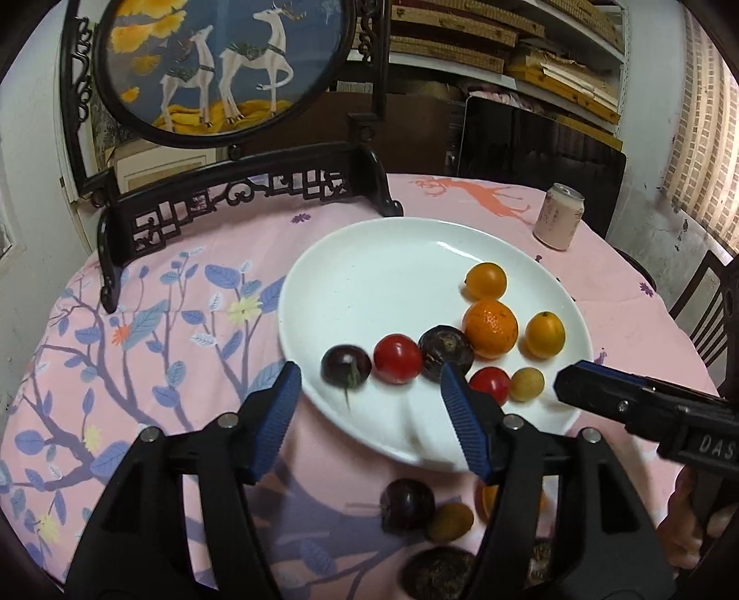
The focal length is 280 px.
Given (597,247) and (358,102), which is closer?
(597,247)

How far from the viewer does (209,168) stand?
26.8 centimetres

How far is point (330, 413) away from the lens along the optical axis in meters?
0.135

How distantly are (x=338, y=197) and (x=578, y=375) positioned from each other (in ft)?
1.202

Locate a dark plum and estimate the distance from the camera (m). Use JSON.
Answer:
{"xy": [345, 365], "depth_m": 0.164}

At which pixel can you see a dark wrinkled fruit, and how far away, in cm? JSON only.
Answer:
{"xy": [445, 354], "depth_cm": 17.7}

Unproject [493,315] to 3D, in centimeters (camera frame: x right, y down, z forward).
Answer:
(8.8, 1.6, 18.8)

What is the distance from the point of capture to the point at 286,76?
24.8 cm

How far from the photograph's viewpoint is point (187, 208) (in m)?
0.280

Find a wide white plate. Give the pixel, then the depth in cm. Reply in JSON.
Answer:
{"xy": [370, 258], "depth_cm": 27.7}

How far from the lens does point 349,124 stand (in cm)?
32.9

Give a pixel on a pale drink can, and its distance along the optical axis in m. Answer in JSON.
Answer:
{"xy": [559, 216], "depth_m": 0.330}

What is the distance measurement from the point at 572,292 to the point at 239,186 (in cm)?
43.0

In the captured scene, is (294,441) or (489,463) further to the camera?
(294,441)

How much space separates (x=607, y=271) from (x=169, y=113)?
2.012 ft

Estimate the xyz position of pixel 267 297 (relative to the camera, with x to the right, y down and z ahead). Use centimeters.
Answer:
(-9.0, 0.4, 23.9)

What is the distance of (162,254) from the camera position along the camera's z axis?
0.278 meters

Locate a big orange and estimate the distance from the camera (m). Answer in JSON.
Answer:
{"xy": [491, 329], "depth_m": 0.184}

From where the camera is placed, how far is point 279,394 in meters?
0.092

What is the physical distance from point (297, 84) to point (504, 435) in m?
0.368

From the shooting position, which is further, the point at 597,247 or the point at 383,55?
the point at 597,247

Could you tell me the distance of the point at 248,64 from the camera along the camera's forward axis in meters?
0.214

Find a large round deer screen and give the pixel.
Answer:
[202, 69]
